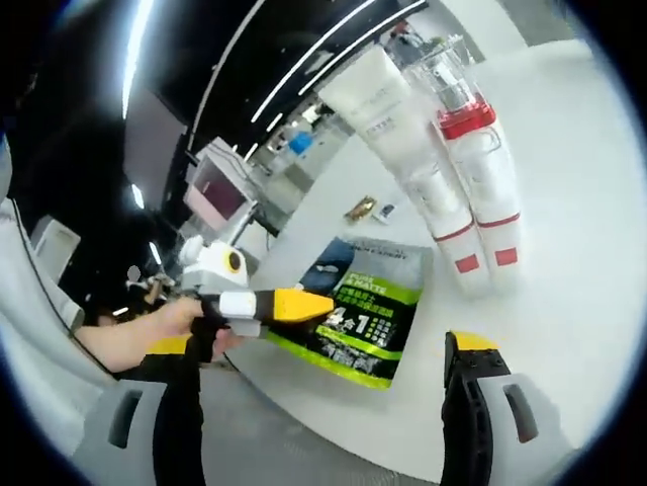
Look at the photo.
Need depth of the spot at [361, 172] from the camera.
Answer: 0.550m.
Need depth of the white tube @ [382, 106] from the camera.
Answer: 0.111m.
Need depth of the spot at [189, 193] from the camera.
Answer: 0.763m.
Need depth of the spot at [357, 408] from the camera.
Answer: 0.145m.
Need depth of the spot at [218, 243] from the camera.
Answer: 0.236m.
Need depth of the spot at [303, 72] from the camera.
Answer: 3.293m.
